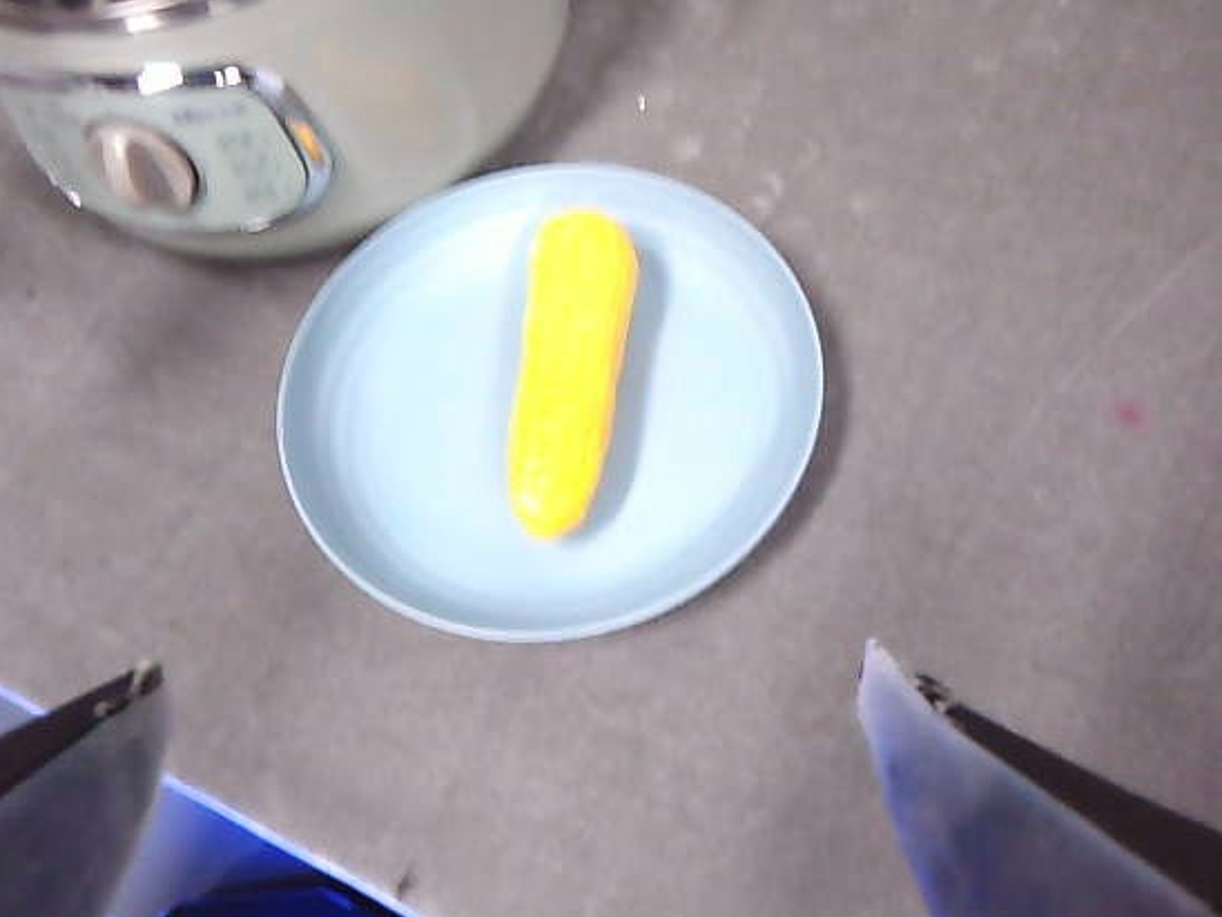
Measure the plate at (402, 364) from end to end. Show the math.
Real size: about 20.0 cm
Endpoints: (279, 402), (819, 402)
Size in the image = 819 - 279 = 540 px
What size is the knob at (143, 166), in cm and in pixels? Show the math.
Real size: about 3.7 cm
Endpoints: (93, 154), (197, 180)
Size in the image = sqrt((197 - 93)^2 + (180 - 154)^2) = 107 px
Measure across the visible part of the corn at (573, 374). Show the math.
Real size: about 3.5 cm
Endpoints: (520, 368), (617, 380)
Size in the image = sqrt((617 - 520)^2 + (380 - 368)^2) = 98 px
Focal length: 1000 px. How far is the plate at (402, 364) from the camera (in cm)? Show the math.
Distance = focal length * real size / size in the image = 1000 * 20.0 / 540 = 37.0 cm
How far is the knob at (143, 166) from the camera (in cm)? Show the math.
Distance = focal length * real size / size in the image = 1000 * 3.7 / 107 = 34.6 cm
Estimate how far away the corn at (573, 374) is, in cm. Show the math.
Distance = focal length * real size / size in the image = 1000 * 3.5 / 98 = 35.7 cm
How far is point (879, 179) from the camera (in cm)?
41.1
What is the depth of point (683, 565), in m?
0.34
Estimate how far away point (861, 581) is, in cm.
34.2
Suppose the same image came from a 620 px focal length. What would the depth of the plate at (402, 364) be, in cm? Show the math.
Distance = focal length * real size / size in the image = 620 * 20.0 / 540 = 23.0 cm
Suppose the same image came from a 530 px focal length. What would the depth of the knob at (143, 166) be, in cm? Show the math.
Distance = focal length * real size / size in the image = 530 * 3.7 / 107 = 18.3 cm
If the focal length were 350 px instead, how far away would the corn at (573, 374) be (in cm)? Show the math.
Distance = focal length * real size / size in the image = 350 * 3.5 / 98 = 12.5 cm
